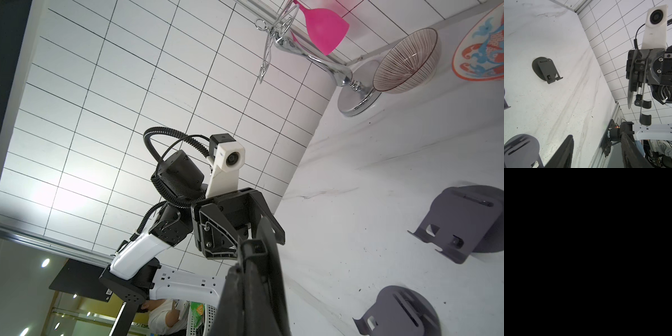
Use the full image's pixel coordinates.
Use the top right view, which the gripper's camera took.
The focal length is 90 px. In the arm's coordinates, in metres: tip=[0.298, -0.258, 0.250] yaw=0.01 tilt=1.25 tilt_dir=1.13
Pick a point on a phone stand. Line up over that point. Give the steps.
Phone stand: pixel (630, 81)
Going straight down, the gripper lands at: (593, 137)
Offset right in the picture ≈ 0.050 m
Offset up in the picture ≈ 0.076 m
Picture right, in the arm's axes = (cos(yaw), sin(yaw)) = (cos(0.01), sin(0.01)) = (1.000, 0.010)
Picture up, in the arm's axes = (-sin(yaw), cos(yaw)) = (-0.010, 1.000)
Move = offset right · picture right + offset up · picture up = 0.050 · (1.000, 0.010) + 0.076 · (-0.010, 1.000) = (0.049, 0.076) m
New position = tip + move = (0.298, -0.258) + (0.049, 0.076) = (0.347, -0.182) m
Distance to move = √(0.049² + 0.076²) = 0.090 m
Lined up before moving (within 0.02 m)? 0.090 ≥ 0.02, so no
